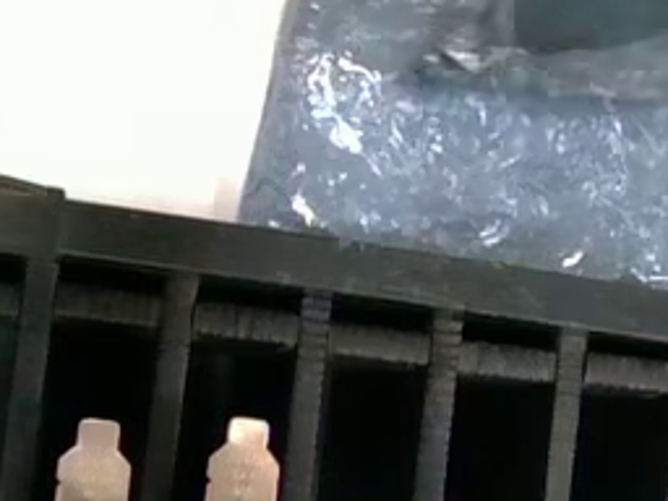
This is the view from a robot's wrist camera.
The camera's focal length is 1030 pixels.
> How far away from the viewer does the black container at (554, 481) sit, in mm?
303 mm
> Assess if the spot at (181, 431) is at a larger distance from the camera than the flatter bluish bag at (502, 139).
no
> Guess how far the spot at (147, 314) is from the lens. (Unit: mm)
280 mm
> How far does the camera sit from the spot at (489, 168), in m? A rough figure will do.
0.43 m
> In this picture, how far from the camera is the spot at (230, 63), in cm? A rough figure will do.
42 cm
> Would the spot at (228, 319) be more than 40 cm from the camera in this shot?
no
